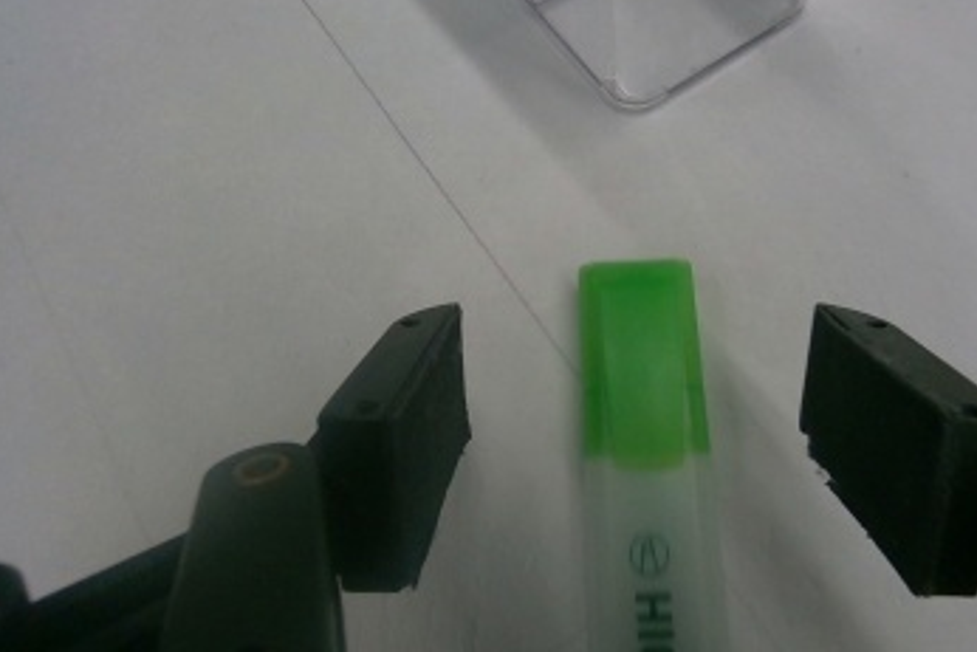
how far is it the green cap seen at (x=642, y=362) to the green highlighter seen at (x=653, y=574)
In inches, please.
roughly 1.5 in
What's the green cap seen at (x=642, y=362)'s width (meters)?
Best guess: 0.022 m.
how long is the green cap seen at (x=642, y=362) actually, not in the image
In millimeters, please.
About 40 mm.
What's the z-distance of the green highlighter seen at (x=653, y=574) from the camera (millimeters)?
About 105 mm from the camera.
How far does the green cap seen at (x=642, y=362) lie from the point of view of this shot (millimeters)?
Roughly 118 mm from the viewpoint.
